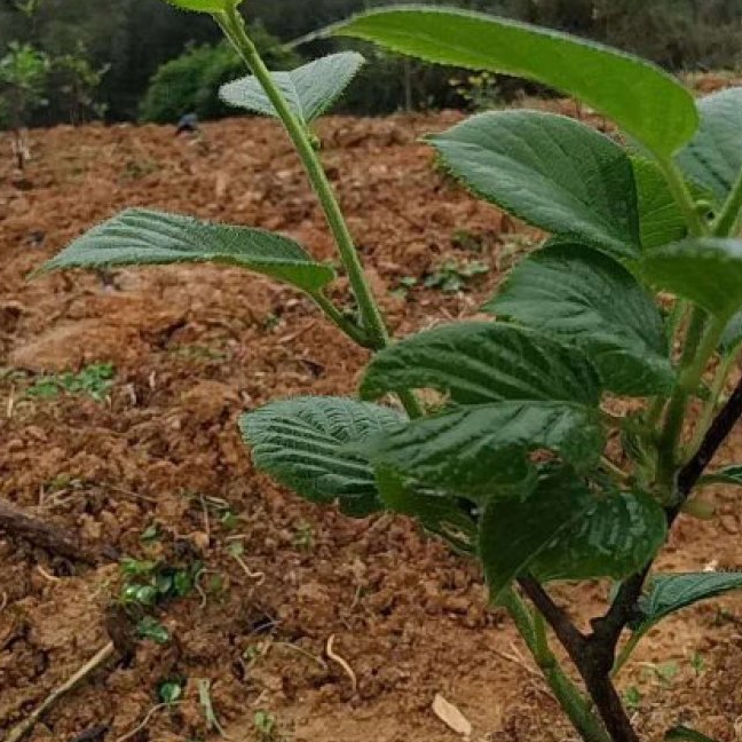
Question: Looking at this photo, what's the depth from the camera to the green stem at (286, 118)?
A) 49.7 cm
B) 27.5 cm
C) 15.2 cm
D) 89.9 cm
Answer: A

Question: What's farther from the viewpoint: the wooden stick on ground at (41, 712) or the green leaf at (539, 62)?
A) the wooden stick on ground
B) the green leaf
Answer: A

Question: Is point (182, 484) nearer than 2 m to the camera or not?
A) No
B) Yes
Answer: B

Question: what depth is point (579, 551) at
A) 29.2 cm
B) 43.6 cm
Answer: B

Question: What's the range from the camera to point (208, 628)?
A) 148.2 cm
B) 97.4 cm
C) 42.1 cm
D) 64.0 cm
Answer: B

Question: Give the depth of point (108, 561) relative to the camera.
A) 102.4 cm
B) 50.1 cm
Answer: A

